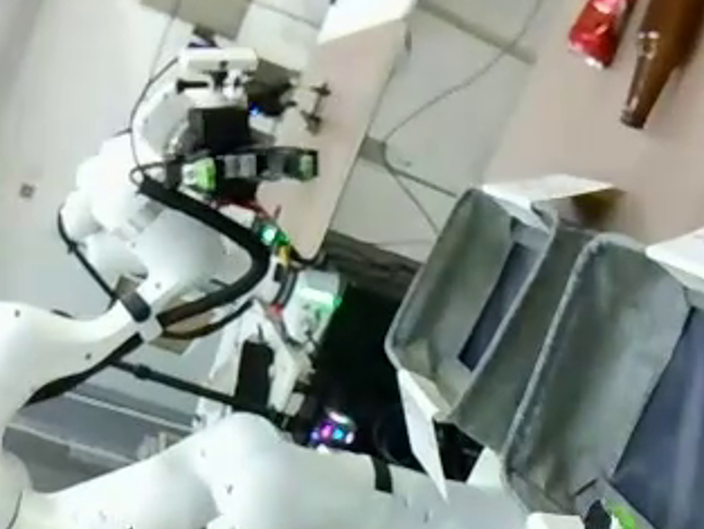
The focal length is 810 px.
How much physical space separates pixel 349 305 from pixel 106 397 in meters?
3.67

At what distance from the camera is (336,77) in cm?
248.2

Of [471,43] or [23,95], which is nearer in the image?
[471,43]

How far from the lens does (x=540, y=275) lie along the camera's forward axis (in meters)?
0.70

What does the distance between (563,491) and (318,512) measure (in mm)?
322

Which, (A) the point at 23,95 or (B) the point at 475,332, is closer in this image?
(B) the point at 475,332

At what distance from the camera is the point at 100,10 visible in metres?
5.15

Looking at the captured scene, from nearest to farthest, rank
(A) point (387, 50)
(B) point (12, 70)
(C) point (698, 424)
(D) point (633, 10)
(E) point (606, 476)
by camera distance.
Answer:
(C) point (698, 424) → (E) point (606, 476) → (D) point (633, 10) → (A) point (387, 50) → (B) point (12, 70)

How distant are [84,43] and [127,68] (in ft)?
1.11

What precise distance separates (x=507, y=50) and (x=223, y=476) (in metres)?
1.67

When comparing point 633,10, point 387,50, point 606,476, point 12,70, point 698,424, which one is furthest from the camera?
point 12,70

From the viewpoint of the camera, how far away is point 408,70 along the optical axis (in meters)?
2.16

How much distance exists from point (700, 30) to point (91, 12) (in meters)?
5.08

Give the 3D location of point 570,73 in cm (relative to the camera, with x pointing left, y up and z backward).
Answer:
(-27.2, 24.2, -99.1)

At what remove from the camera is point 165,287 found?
0.91 meters

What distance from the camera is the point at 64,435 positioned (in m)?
4.83

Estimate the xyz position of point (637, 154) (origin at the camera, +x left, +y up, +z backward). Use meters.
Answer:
(-0.287, 0.115, -0.794)

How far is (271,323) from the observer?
6.935 feet

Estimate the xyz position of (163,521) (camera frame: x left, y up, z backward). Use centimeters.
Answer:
(20.7, -27.8, -85.2)

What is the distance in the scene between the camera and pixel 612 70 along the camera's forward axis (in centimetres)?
89.1

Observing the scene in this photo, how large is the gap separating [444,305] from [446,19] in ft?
4.60

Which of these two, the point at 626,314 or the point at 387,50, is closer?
the point at 626,314

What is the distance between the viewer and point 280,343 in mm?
2089
